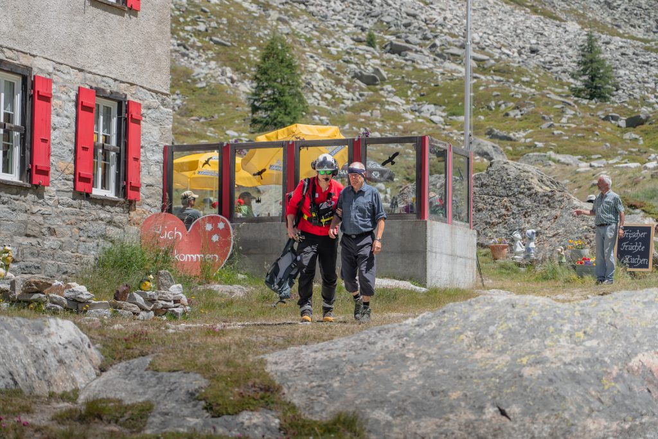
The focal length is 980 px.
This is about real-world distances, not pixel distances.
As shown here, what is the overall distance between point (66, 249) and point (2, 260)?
1.48m

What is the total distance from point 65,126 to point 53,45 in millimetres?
1150

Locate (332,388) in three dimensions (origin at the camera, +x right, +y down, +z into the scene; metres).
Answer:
(0.02, 1.11, 6.45)

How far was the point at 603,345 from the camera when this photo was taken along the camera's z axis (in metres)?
6.53

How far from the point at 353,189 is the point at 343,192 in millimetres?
113

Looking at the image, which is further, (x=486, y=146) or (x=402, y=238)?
(x=486, y=146)

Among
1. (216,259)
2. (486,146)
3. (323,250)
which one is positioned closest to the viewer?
(323,250)

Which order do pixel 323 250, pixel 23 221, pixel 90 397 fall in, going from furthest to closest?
1. pixel 23 221
2. pixel 323 250
3. pixel 90 397

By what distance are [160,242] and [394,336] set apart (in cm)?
877

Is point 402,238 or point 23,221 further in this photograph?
point 402,238

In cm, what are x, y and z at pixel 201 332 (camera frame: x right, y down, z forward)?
(-116, 103, 890)

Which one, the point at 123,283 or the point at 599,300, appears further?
the point at 123,283

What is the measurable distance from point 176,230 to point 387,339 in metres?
8.92

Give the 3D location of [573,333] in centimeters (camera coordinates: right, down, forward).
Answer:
(165, 77, 663)

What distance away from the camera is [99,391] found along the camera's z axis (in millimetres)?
6809

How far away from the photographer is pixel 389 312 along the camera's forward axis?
12.6 meters

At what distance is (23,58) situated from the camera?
1340 centimetres

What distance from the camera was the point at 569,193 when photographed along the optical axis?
71.1 ft

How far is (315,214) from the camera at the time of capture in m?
10.6

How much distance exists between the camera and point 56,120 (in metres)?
14.0

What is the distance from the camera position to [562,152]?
54.9 meters

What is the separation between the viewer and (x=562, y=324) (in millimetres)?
6727

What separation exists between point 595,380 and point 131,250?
9.48 metres
